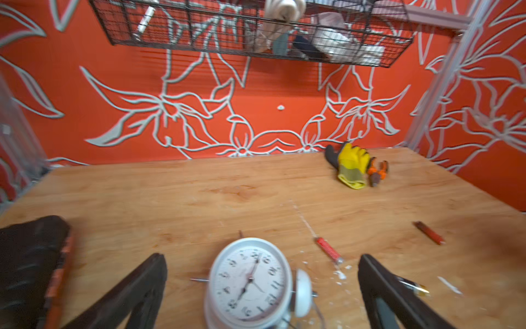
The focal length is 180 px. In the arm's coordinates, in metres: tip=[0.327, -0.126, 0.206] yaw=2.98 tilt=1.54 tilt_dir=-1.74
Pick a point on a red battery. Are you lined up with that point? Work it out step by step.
Red battery: pixel (329, 250)
Spot straight below the gripper: below the picture
Gap right in the picture ≈ 0.122 m
Gap up in the picture ≈ 0.145 m
Picture right, in the arm's axes = (cos(yaw), sin(yaw)) = (cos(2.98), sin(2.98)) = (-0.987, 0.161)
Picture up, in the arm's axes = (-sin(yaw), cos(yaw)) = (-0.161, -0.987)
Move = gap right × picture right + gap up × picture up = 0.122 × (-0.987, 0.161) + 0.145 × (-0.161, -0.987) = (-0.144, -0.123) m
New position = tip + move = (0.327, -0.126) + (-0.144, -0.123) = (0.183, -0.249) m
Distance to move = √((-0.144)² + (-0.123)²) = 0.189 m
Lined up (within 0.02 m)? 0.189 ≥ 0.02, so no
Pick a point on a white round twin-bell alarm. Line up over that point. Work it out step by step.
White round twin-bell alarm: pixel (250, 282)
Spot straight below the gripper: below the picture
Gap right in the picture ≈ -0.008 m
Gap up in the picture ≈ 0.072 m
Picture right, in the arm's axes = (cos(yaw), sin(yaw)) = (cos(2.98), sin(2.98)) = (-0.987, 0.161)
Picture up, in the arm's axes = (-sin(yaw), cos(yaw)) = (-0.161, -0.987)
Move = gap right × picture right + gap up × picture up = -0.008 × (-0.987, 0.161) + 0.072 × (-0.161, -0.987) = (-0.004, -0.072) m
New position = tip + move = (0.327, -0.126) + (-0.004, -0.072) = (0.323, -0.198) m
Distance to move = √((-0.004)² + (-0.072)²) = 0.072 m
Lined up already (within 0.02 m)? 0.072 ≥ 0.02, so no
